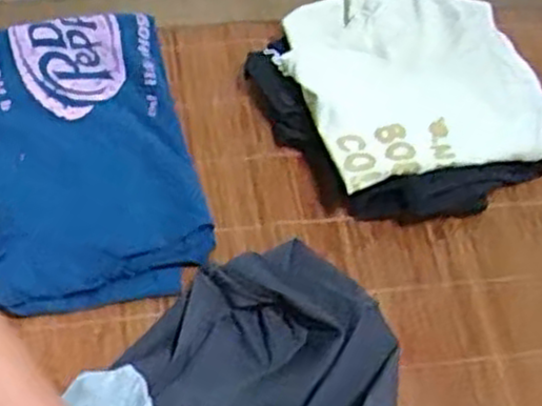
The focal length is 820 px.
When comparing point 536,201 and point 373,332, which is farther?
point 536,201

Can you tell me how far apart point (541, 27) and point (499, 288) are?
0.342m

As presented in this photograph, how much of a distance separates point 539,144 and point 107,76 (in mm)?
397

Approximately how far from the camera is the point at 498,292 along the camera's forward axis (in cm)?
71.4

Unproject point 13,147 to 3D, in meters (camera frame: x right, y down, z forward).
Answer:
(-0.225, -0.048, 0.706)

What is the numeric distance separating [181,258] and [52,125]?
177 millimetres

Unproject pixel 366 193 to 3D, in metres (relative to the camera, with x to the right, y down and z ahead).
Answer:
(0.082, -0.008, 0.706)

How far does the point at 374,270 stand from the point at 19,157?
32.0 centimetres

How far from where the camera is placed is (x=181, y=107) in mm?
763

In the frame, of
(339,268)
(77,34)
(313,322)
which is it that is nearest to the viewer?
(313,322)

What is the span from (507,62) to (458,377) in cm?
31.2

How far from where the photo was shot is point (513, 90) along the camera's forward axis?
0.769 metres

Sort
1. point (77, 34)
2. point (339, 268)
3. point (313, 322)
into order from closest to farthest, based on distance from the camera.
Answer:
point (313, 322)
point (339, 268)
point (77, 34)

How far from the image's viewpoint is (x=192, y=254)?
66.8 centimetres

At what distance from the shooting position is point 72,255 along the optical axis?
658 millimetres

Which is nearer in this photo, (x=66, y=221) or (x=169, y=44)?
(x=66, y=221)

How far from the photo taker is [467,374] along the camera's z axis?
0.669 meters

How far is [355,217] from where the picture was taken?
72.6cm

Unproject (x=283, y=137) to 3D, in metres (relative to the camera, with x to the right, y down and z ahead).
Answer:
(0.011, -0.060, 0.754)

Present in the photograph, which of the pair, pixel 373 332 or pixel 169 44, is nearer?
pixel 373 332

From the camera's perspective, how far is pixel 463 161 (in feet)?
2.370

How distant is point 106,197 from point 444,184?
0.286 metres

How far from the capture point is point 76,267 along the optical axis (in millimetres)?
652
